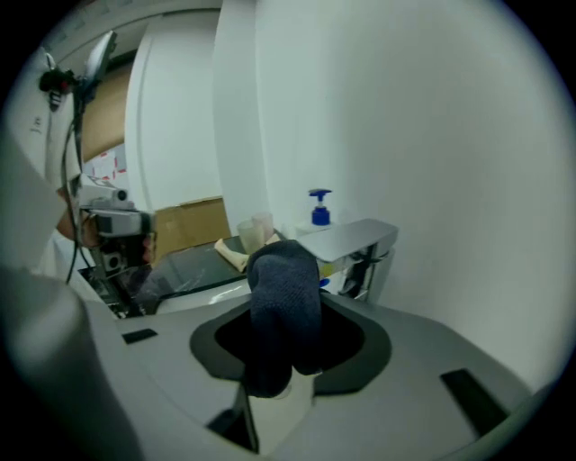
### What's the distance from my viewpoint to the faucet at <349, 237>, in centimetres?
10.7

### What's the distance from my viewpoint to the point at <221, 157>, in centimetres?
49.3

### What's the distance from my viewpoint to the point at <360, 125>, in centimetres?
15.9

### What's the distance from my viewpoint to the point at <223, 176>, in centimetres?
52.1

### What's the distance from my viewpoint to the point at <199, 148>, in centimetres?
66.7

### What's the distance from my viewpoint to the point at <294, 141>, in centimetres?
32.9

